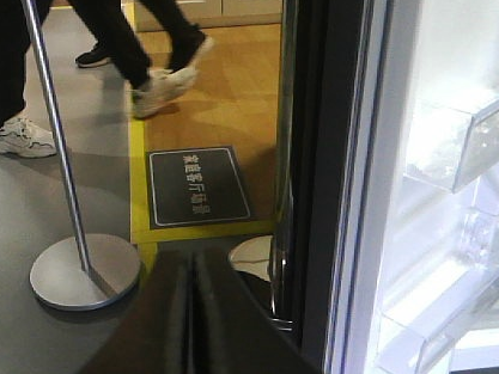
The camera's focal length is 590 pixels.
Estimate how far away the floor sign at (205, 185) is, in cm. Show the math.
Real size: about 30.2 cm
Opposite edges: (148, 190), (242, 183)
Size in pixels = sqrt((242 - 148)^2 + (190 - 183)^2) = 94 px
Distance from the camera = focal length * real size / size in pixels = 590 * 30.2 / 94 = 189.6 cm
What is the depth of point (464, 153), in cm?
55.5
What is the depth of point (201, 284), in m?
0.099
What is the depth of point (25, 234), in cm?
169.9
